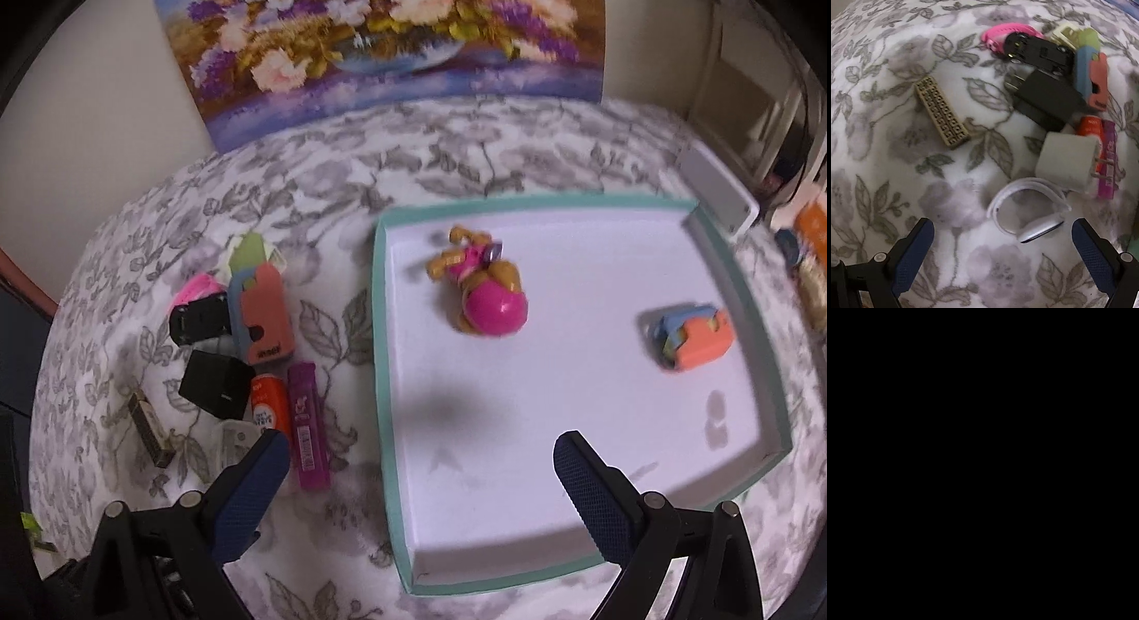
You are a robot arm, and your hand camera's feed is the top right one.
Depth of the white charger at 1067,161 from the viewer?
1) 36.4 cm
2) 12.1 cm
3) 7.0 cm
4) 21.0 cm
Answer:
2) 12.1 cm
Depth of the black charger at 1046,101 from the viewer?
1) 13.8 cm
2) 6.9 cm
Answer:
1) 13.8 cm
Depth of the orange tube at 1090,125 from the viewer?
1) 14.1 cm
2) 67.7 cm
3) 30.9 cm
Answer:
1) 14.1 cm
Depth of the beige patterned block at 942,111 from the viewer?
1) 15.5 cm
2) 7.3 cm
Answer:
1) 15.5 cm
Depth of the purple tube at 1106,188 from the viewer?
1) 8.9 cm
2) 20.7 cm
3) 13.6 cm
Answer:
3) 13.6 cm
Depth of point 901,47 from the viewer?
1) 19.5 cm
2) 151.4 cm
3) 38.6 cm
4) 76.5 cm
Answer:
1) 19.5 cm
